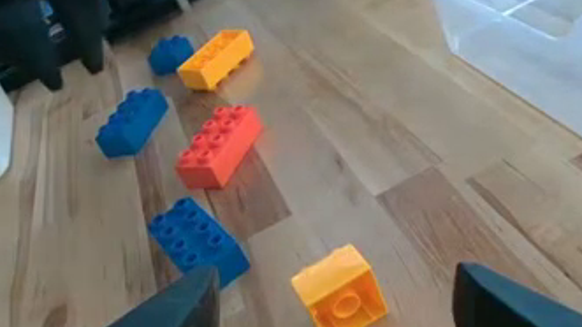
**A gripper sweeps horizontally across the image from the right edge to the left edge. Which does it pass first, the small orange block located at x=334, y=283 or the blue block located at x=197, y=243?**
The small orange block

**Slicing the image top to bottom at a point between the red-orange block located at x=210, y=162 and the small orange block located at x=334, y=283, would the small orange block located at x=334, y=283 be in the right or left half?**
Right

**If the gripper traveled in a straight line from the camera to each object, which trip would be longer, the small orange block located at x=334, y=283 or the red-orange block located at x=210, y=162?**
The red-orange block

